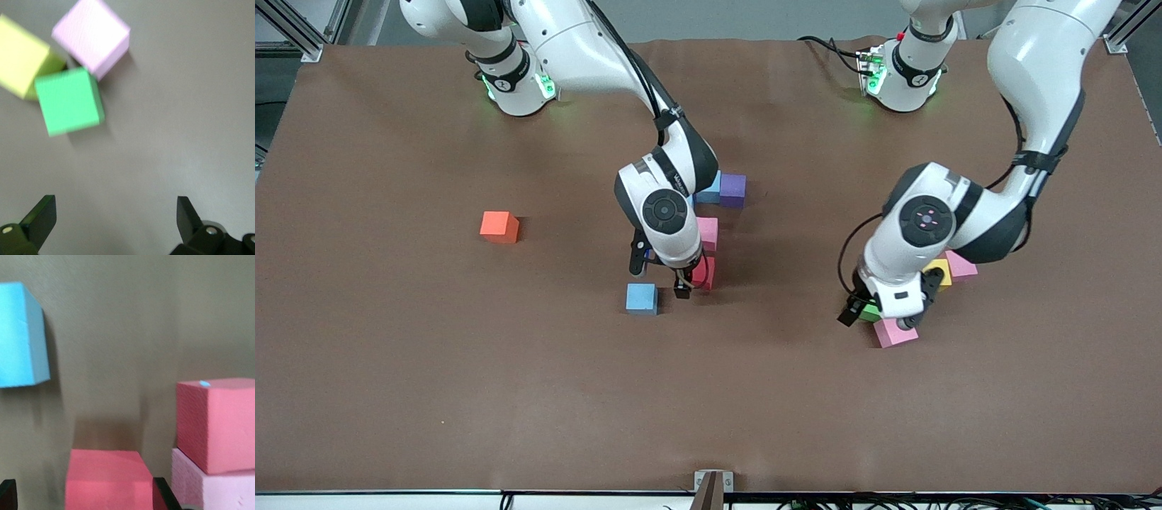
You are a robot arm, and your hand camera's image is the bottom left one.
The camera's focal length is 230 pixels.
Prompt: left/right distance from the fingertips to the red block near (x=232, y=424)
(Unit: inches)
Response: Something like 4 inches to the right.

Prompt: Based on the hand-eye camera, up or down to aim at the red block near (x=232, y=424)?
Response: Camera frame says up.

